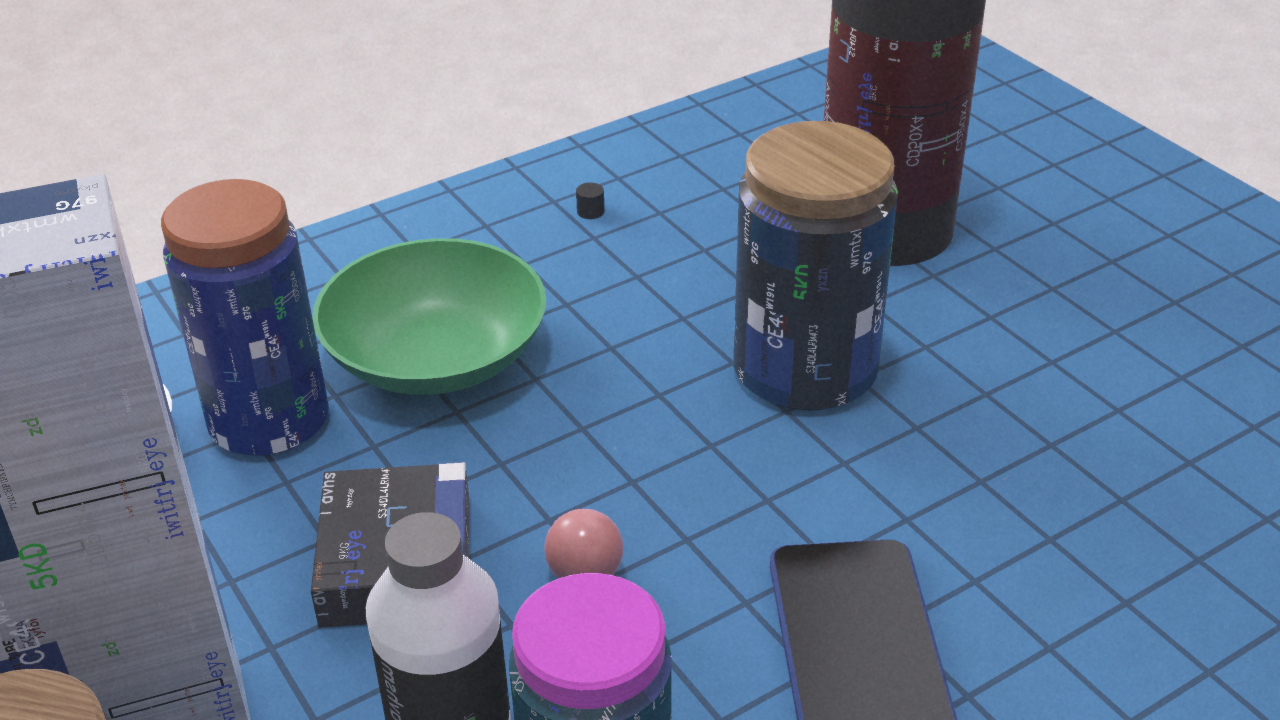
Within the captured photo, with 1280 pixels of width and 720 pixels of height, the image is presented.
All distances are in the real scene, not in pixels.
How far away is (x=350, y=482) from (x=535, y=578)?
107 mm

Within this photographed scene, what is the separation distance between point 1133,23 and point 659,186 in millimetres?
2235

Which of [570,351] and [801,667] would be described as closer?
[801,667]

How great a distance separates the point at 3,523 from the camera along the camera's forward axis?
56.4 centimetres

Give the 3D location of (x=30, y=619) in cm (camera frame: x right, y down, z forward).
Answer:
(-23.5, 10.0, 59.5)

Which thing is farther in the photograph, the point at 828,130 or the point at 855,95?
the point at 855,95

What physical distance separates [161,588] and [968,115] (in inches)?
21.75

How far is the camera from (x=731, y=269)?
37.98 inches

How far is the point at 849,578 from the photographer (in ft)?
2.46

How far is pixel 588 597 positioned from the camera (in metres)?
0.61

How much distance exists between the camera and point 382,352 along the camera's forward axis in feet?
2.95

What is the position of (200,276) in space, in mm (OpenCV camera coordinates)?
(-216, -41, 757)

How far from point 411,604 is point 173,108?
2366 mm

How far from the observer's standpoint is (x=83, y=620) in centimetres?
60.4

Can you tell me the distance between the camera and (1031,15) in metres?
3.02

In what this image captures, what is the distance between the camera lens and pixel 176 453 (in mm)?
590

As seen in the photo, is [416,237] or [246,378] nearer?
[246,378]
